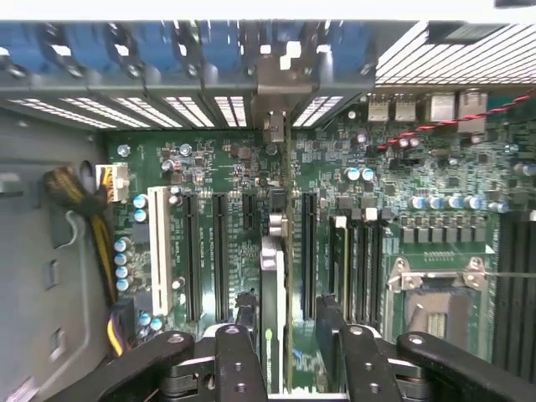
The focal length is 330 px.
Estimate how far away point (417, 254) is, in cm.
23.7
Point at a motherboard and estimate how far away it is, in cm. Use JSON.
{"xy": [386, 217], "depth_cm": 21.5}
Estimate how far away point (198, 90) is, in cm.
11.9
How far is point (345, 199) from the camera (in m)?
0.227
